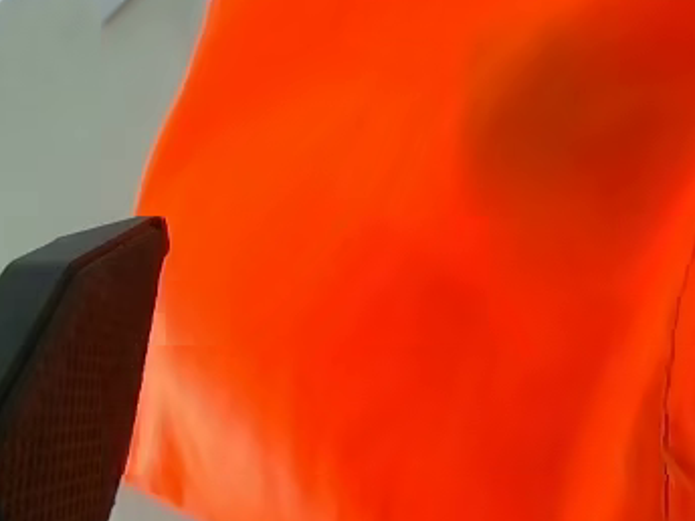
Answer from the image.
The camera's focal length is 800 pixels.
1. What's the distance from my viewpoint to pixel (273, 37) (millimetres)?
~193 mm.
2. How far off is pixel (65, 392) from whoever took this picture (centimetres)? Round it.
~7 cm.
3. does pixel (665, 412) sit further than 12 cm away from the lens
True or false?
False.
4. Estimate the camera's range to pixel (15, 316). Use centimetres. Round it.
~7 cm.
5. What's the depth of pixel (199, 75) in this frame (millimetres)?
~208 mm.
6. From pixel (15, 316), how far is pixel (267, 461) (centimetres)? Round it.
~8 cm.
